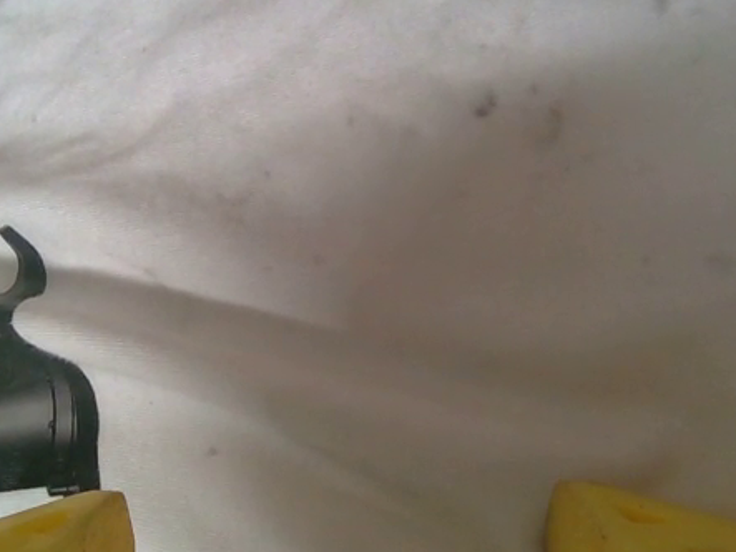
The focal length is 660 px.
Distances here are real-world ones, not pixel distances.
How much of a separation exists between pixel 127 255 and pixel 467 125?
77mm

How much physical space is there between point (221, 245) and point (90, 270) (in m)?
0.04

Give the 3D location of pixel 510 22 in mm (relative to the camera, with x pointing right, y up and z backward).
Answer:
(25, 44, -116)

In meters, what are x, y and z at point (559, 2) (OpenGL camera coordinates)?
(0.032, 0.046, -0.113)

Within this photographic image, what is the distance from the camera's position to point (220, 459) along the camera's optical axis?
126 millimetres

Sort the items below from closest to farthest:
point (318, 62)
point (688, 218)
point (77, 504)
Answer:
point (77, 504) → point (688, 218) → point (318, 62)

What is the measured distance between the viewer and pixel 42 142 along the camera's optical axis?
0.15m

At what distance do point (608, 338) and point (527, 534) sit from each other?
0.03 meters

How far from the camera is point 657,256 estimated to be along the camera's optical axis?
0.10 m

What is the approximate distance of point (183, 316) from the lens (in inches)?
5.24

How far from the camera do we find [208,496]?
126 mm

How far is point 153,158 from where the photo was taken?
0.462ft

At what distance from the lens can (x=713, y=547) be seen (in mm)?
72

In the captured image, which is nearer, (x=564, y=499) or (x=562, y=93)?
(x=564, y=499)

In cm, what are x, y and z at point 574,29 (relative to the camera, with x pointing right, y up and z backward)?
(3.4, 4.1, -11.2)

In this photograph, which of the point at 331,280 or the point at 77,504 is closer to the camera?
the point at 77,504

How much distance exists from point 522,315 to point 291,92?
62 mm

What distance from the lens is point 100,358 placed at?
0.458 feet

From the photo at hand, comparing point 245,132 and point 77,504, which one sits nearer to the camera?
point 77,504

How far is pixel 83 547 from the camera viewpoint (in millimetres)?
75

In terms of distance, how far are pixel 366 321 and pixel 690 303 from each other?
5.2 cm

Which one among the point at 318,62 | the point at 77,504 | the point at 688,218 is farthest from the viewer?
the point at 318,62

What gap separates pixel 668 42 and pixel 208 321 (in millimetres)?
95
